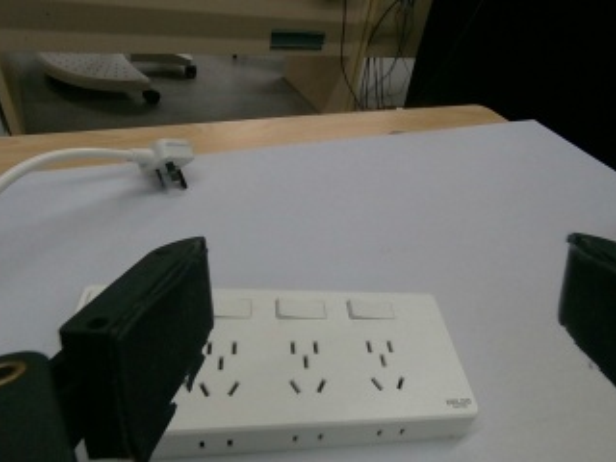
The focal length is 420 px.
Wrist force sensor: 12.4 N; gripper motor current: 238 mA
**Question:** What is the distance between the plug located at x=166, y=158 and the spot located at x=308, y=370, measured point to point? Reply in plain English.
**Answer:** Straight line: 20.7 centimeters.

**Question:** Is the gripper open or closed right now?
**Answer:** It's open

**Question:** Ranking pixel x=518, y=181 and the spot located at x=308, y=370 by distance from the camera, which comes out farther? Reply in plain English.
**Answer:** It would be pixel x=518, y=181.

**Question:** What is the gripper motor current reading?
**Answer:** 238 mA

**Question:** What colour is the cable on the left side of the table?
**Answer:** The cable is white.

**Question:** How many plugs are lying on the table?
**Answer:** Just one

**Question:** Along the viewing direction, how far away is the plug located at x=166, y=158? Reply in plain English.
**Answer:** The plug located at x=166, y=158 sits about 33.8 centimeters away.

